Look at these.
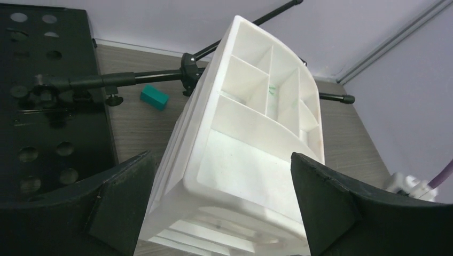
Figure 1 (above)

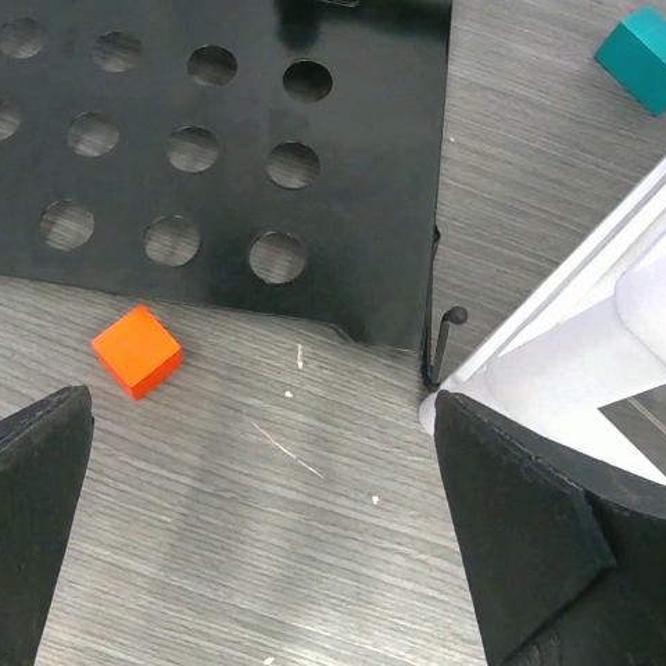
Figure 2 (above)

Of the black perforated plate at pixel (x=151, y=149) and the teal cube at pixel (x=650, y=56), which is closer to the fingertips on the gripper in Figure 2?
black perforated plate
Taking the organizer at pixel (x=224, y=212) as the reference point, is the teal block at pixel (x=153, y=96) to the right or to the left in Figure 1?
left
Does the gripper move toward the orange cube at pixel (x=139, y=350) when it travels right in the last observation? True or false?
False.
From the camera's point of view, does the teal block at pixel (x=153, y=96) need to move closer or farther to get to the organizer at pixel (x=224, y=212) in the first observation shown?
closer
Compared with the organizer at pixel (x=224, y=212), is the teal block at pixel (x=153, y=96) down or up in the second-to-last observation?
up
